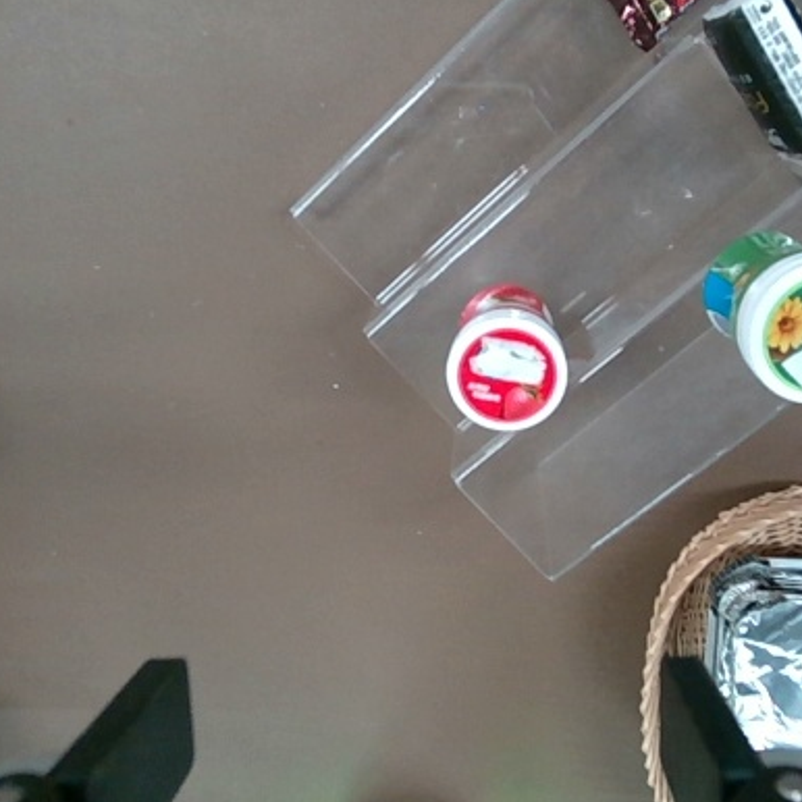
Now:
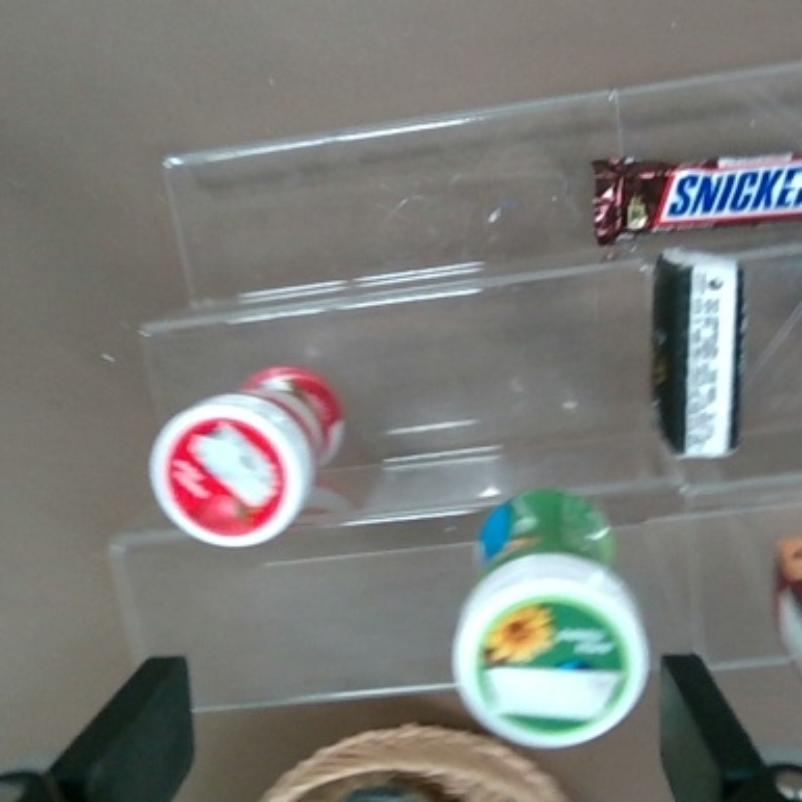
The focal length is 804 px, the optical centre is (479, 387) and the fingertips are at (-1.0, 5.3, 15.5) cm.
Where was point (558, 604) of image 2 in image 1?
out of view
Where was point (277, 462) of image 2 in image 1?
[535, 342]
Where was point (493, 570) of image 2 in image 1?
[739, 305]
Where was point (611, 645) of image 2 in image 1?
out of view
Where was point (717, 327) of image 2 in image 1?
[787, 38]
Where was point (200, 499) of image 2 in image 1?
[499, 402]
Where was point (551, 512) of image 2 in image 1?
[750, 249]
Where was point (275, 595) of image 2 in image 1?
[583, 445]
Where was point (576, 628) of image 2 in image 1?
out of view
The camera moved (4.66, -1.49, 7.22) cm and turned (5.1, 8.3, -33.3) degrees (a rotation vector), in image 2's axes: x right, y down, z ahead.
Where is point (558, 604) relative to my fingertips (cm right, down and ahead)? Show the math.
In image 1: out of view, so can't triangulate
Estimated depth: about 22.7 cm
Right of the camera = (x - centre x) * depth / focal length = (558 - 479) * 22.7 / 804 = 2.2 cm
Down from the camera = (y - centre y) * depth / focal length = (604 - 387) * 22.7 / 804 = 6.1 cm
Offset = (right, down, depth) - fingertips = (2.2, 6.1, 22.7) - (-1.0, 5.3, 15.5) = (3.2, 0.8, 7.2) cm
Would the fingertips close on that exact spot? no
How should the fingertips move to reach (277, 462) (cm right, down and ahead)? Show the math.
In image 1: (535, 342)
Lens distortion: small
Without the rotation = (535, 342) rotated by (-5.1, -8.3, 33.3) degrees = (420, 415)
Disparity in x = 420 - 277 = 143 px
Pixels from centre = 420 - 479 = -59 px
Depth = (focal length * move right - pixels from centre * move ahead) / disparity = (804 * 4.66 - (-59) * 7.22) / 143 = (3746.64 - (-425.98)) / 143 = 4172.62 / 143 = 29.2 cm
Right of the camera = (x - centre x) * depth / focal length = (277 - 479) * 29.2 / 804 = -7.3 cm
Down from the camera = (y - centre y) * depth / focal length = (462 - 387) * 29.2 / 804 = 2.7 cm
Offset = (right, down, depth) - fingertips = (-7.3, 2.7, 29.2) - (-1.0, 5.3, 15.5) = (-6.3, -2.6, 13.7) cm
Would the fingertips close on that exact spot? no
